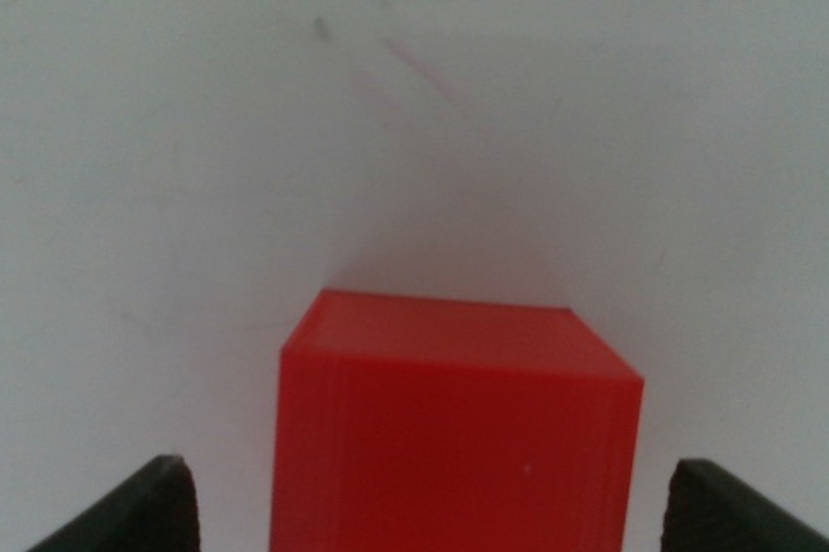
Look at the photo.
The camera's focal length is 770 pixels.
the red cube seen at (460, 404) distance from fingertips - 2.1cm
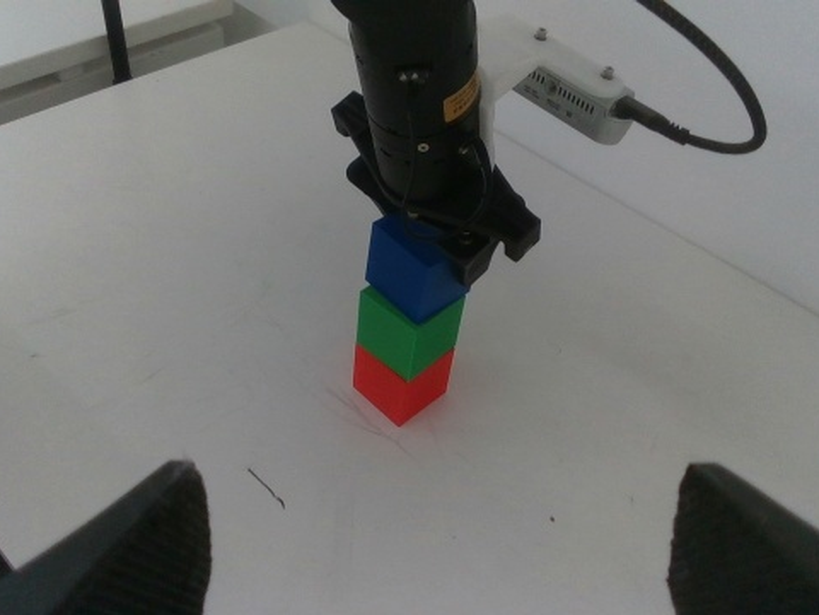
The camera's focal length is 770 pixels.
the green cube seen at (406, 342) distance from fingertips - 37.6cm
